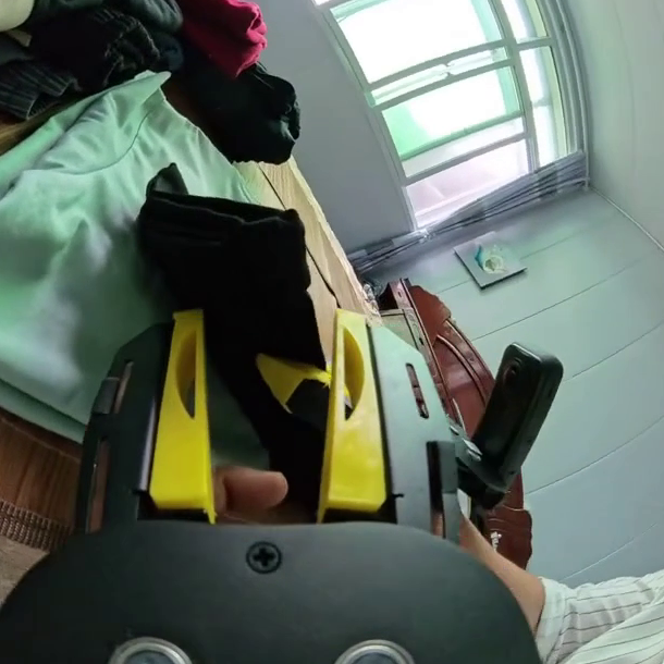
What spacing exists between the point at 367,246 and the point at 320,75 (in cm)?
207.2

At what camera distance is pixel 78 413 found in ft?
0.467

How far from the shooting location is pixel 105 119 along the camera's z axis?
199 millimetres

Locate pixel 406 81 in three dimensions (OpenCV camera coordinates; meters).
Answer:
(0.917, -2.527, 2.525)

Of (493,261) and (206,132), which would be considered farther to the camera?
(493,261)

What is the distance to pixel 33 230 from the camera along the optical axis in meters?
0.114

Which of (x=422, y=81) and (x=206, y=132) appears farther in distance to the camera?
(x=422, y=81)

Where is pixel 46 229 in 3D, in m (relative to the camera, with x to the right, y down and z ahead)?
(-0.172, -0.064, 0.126)

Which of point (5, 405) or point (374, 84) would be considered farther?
point (374, 84)

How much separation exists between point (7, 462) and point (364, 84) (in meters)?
3.431

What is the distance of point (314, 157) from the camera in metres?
2.853

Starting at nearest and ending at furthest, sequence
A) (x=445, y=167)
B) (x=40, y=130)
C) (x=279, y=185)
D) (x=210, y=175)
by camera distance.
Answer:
(x=40, y=130) < (x=210, y=175) < (x=279, y=185) < (x=445, y=167)

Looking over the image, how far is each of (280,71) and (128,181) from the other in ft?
9.547

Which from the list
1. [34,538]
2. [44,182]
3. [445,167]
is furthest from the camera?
[445,167]

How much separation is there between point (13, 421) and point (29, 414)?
0.044 ft

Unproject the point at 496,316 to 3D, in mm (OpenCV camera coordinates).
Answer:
(1775, -150, 3098)

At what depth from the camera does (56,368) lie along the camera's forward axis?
0.135m

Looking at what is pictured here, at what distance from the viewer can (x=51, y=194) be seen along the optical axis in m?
0.125

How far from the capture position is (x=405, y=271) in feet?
12.813

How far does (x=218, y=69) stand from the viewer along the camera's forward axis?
0.483m

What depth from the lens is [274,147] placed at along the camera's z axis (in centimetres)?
66.3

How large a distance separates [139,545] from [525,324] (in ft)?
11.607

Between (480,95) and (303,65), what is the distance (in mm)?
2023
